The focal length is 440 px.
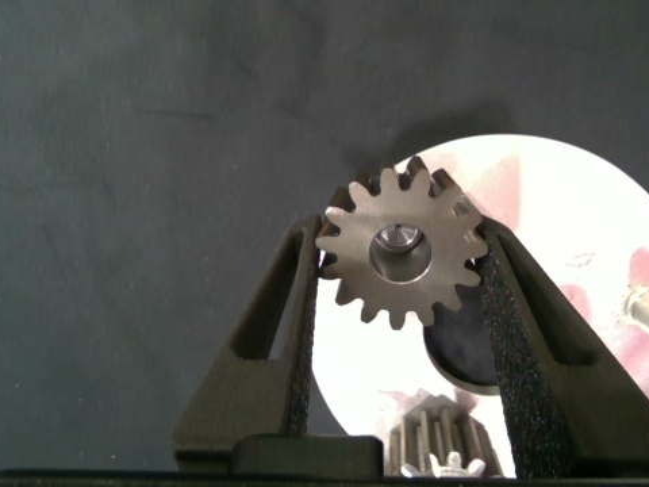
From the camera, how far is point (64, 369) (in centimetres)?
19.2

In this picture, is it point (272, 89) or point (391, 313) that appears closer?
point (391, 313)

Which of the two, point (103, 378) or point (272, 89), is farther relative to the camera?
point (103, 378)

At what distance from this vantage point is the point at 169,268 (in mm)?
176

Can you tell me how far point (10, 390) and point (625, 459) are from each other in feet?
0.747

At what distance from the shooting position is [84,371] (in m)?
0.190

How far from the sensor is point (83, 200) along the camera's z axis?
17.7cm

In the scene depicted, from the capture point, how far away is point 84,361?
0.189m

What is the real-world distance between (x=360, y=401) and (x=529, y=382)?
9.6 centimetres

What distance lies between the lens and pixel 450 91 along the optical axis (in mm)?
149

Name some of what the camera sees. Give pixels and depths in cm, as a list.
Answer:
- white disc [605, 215]: 14.2 cm

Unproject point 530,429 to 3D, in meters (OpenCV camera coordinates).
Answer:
(0.039, 0.035, 0.080)

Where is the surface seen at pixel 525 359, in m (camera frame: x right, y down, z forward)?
(0.038, 0.022, 0.081)

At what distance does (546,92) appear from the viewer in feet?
0.475

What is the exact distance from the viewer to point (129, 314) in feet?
0.599

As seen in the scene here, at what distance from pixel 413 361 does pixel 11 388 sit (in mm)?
172

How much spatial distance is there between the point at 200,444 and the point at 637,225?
5.90 inches

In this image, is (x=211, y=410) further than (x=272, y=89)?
No
